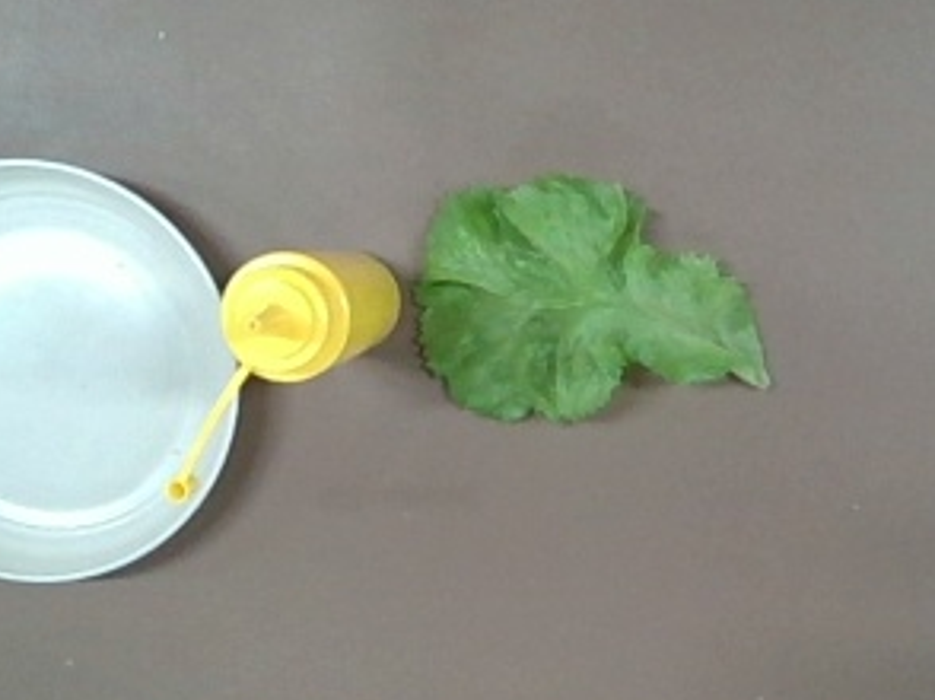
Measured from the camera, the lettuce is 56 centimeters away.
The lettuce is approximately 14 centimeters in width.
